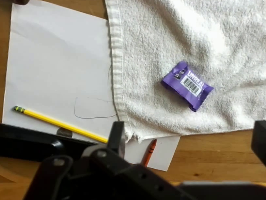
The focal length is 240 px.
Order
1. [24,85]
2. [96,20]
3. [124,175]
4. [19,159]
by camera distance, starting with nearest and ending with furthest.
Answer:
[124,175] → [96,20] → [24,85] → [19,159]

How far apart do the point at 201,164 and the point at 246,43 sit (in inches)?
8.49

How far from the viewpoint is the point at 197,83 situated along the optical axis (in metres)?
0.347

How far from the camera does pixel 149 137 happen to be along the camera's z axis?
1.285 ft

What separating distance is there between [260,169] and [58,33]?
40.3 cm

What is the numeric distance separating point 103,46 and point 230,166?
0.299 meters

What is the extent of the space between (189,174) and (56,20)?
0.332m

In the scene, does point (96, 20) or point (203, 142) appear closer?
point (96, 20)

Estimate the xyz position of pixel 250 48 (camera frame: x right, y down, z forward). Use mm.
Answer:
(172, -75, 342)

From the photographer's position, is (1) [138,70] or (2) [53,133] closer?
(1) [138,70]

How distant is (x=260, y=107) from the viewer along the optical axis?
37.7 centimetres

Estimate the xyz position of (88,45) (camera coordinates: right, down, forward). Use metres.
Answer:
(-0.063, -0.077, 0.344)

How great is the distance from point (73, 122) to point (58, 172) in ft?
0.962

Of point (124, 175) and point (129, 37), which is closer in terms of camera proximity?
point (124, 175)

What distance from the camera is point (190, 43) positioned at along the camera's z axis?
331 millimetres

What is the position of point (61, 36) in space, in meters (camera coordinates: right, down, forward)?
(-0.099, -0.087, 0.339)

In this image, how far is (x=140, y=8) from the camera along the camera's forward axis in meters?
0.324

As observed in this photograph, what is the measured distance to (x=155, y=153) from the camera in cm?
40.9

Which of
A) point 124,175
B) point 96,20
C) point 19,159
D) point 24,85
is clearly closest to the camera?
point 124,175

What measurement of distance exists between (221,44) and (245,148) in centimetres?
18.9

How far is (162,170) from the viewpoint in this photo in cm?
42.0

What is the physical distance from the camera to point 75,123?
15.27 inches

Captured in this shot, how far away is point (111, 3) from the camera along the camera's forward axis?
0.321m
